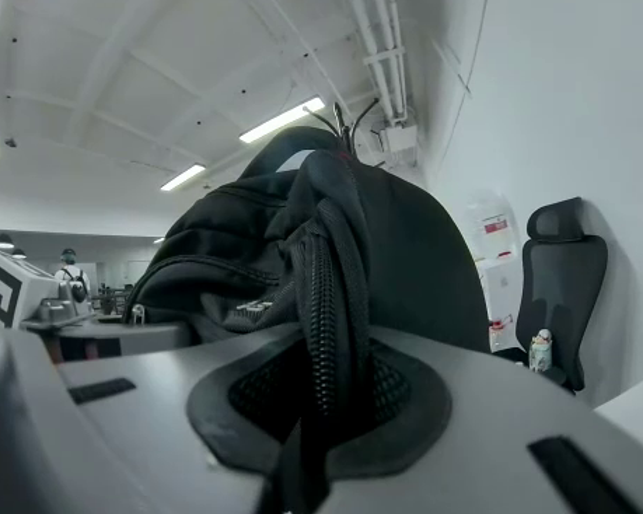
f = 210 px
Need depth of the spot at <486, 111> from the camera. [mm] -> roughly 941 millimeters
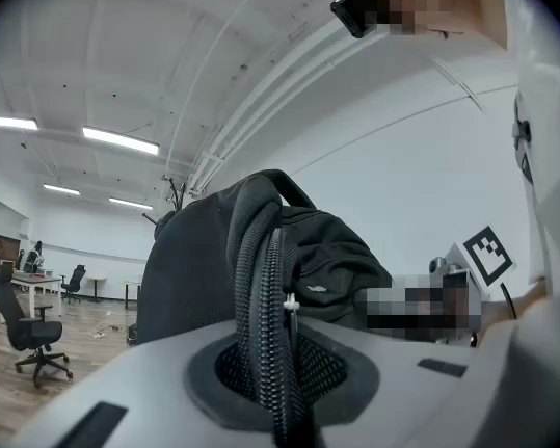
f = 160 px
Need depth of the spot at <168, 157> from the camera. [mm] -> roughly 2086 millimeters
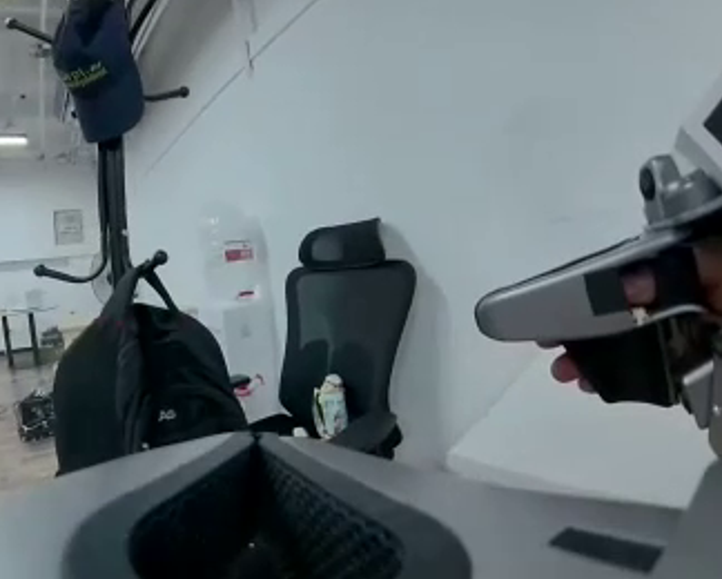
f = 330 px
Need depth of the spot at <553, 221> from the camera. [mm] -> roughly 865 millimeters
